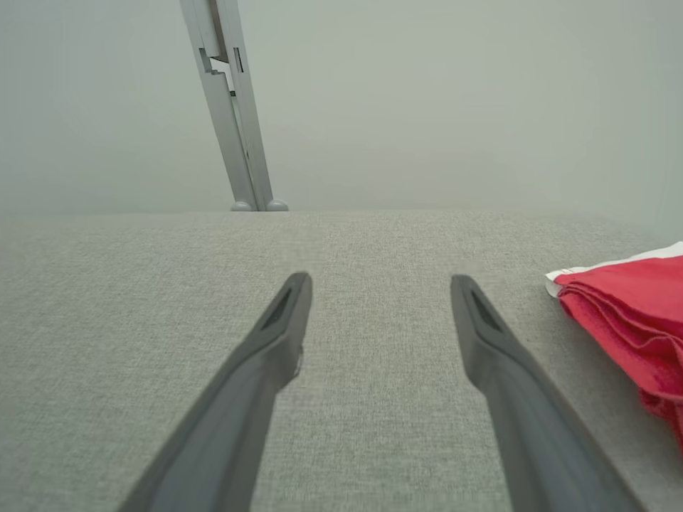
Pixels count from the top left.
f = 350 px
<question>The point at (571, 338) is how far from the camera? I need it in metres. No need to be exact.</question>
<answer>0.22</answer>
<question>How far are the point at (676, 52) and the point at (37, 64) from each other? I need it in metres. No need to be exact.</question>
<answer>1.04</answer>
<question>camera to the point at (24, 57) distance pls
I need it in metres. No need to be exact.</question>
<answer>0.58</answer>
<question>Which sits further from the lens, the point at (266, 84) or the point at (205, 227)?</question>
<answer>point at (266, 84)</answer>
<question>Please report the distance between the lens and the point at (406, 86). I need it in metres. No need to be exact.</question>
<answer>0.57</answer>
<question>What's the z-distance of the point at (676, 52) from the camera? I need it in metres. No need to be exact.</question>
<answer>0.51</answer>
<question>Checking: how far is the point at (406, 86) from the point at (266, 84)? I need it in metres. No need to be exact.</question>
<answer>0.23</answer>
